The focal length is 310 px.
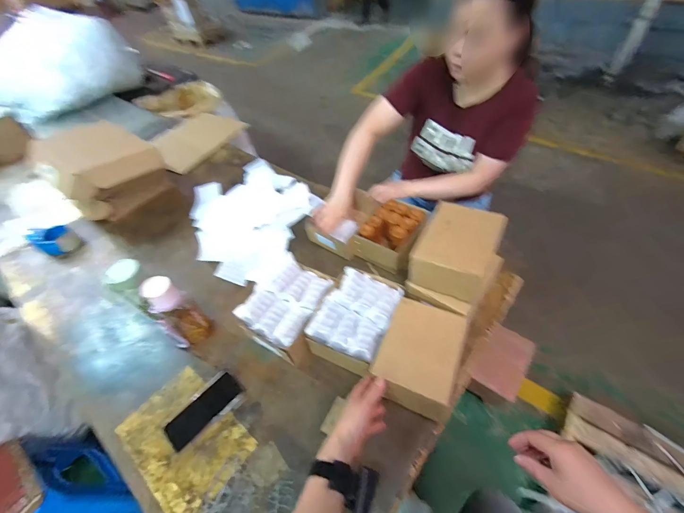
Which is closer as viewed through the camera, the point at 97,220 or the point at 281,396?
the point at 281,396

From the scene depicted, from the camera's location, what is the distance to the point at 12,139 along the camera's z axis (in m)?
1.45

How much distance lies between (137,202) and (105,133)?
0.61 metres

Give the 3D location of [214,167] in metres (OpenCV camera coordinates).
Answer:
(-0.549, -0.384, 1.320)

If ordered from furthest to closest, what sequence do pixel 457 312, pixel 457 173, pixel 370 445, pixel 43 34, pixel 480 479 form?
pixel 43 34 → pixel 480 479 → pixel 457 173 → pixel 457 312 → pixel 370 445

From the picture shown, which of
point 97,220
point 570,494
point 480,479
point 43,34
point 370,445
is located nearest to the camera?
point 570,494

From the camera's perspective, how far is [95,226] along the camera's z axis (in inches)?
41.39

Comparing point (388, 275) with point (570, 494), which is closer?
point (570, 494)

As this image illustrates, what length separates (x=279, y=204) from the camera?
3.279 ft

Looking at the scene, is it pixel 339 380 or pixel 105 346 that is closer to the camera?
pixel 339 380

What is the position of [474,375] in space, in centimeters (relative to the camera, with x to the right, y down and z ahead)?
(53.2, 48.1, 123.3)

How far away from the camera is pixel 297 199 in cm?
100.8

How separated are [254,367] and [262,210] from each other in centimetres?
49.4

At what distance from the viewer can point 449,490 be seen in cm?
123.0

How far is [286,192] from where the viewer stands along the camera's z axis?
103.0cm

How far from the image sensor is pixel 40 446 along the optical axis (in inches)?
42.66

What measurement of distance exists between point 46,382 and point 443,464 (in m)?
1.56

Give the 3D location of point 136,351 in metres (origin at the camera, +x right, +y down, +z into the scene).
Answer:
(-0.531, 0.246, 0.792)

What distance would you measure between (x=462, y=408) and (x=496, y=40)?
1297 mm

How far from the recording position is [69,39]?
1.72m

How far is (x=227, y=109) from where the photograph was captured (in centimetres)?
206.0

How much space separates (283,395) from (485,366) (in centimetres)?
92.9

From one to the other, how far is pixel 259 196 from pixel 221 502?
80.5cm
